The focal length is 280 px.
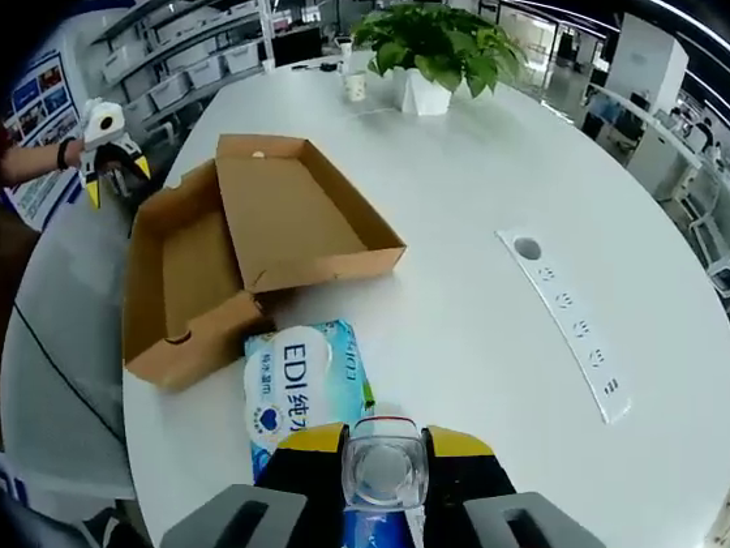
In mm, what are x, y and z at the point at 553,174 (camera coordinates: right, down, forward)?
(369, -211, 433)

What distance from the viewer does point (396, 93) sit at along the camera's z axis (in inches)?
22.50

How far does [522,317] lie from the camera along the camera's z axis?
269 millimetres

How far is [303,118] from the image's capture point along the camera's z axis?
0.605 meters

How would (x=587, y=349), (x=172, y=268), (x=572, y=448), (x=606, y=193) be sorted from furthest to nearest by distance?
1. (x=606, y=193)
2. (x=172, y=268)
3. (x=587, y=349)
4. (x=572, y=448)

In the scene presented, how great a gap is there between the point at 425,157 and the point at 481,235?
0.656 feet

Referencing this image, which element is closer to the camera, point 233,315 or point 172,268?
point 233,315

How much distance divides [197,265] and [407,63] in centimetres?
52.3

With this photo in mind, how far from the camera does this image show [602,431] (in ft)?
0.584

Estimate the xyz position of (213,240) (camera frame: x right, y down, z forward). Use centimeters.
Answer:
(-22.8, -5.4, 36.8)

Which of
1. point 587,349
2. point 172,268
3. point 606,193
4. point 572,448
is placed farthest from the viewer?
point 606,193

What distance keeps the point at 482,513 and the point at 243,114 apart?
963 millimetres

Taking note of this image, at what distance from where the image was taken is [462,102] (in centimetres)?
63.9

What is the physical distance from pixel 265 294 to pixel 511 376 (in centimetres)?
28.5

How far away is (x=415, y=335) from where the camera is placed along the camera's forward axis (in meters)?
0.268

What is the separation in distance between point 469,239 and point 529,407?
0.217m

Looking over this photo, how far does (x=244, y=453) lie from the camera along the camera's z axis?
20.8 cm

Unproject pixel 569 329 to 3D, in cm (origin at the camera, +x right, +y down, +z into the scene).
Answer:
(23.8, 6.0, 25.3)

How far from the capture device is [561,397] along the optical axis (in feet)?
0.695

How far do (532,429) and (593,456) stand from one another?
0.094m

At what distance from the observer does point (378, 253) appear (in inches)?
10.13

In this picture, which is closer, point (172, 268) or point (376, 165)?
point (172, 268)

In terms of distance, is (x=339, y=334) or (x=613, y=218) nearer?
(x=339, y=334)
